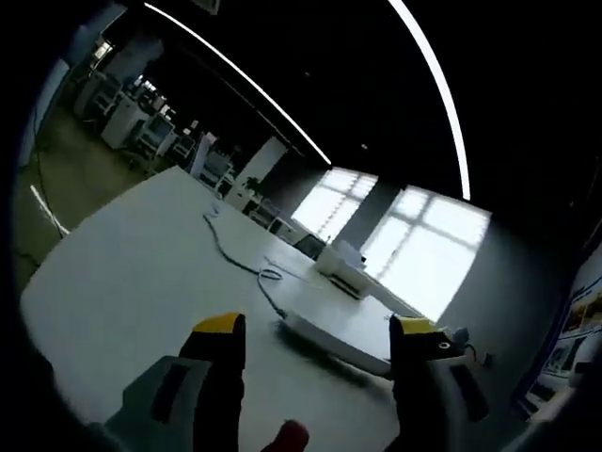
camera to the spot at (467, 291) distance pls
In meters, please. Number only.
1.87
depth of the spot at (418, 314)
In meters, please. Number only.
2.15
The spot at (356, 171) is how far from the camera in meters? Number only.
4.26
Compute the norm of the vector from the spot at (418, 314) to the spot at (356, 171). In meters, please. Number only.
3.20
